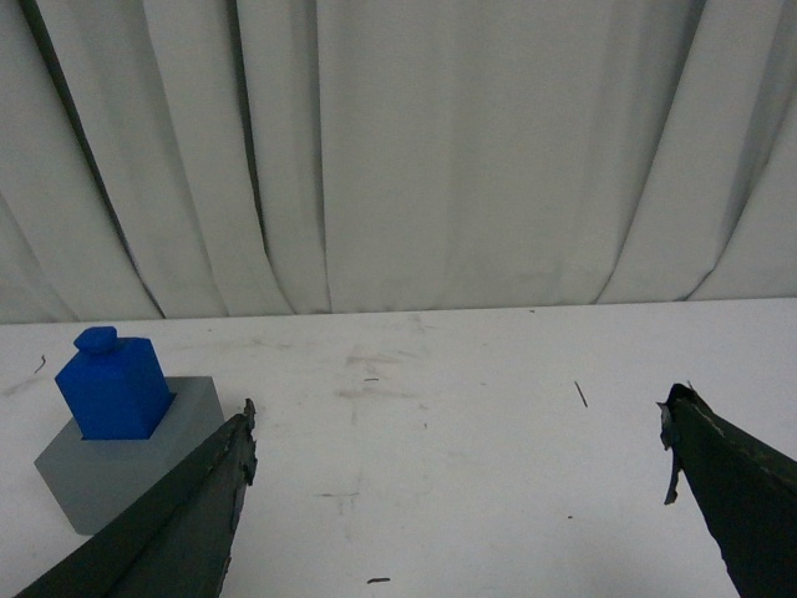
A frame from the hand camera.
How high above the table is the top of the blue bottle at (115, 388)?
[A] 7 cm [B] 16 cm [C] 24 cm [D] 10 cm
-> B
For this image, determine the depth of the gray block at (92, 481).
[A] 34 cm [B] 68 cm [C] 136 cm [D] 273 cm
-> A
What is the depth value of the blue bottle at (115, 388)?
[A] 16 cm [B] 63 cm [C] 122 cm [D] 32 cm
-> D
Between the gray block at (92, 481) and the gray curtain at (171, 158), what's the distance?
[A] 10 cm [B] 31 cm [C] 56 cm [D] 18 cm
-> B
